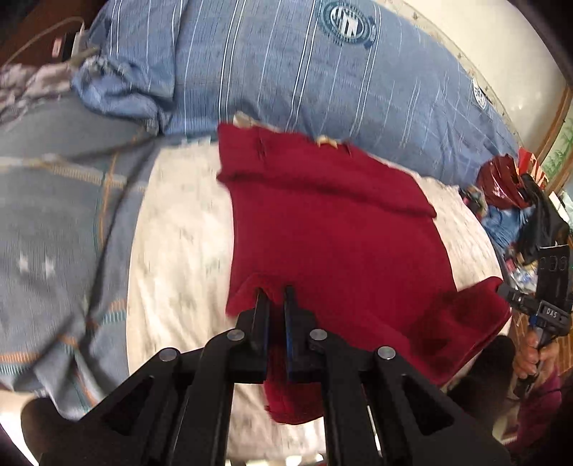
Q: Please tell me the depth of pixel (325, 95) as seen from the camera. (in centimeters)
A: Approximately 39.0 centimeters
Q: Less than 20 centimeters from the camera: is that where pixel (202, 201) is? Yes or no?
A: No
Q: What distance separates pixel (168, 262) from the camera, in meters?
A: Approximately 0.199 meters
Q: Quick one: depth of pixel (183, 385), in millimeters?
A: Approximately 57 millimeters
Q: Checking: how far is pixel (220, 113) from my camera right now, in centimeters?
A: Approximately 37.9 centimeters
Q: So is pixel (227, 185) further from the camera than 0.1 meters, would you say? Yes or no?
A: Yes
